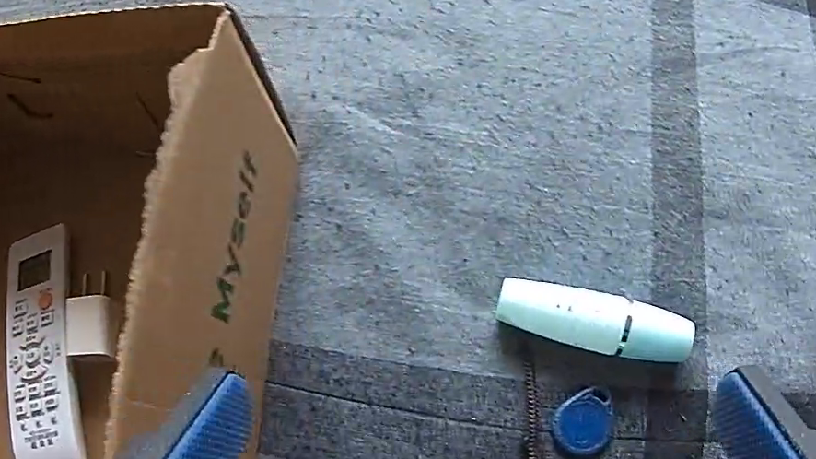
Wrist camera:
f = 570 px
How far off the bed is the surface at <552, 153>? It's 0mm up.
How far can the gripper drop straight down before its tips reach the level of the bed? I'd estimate 115mm.
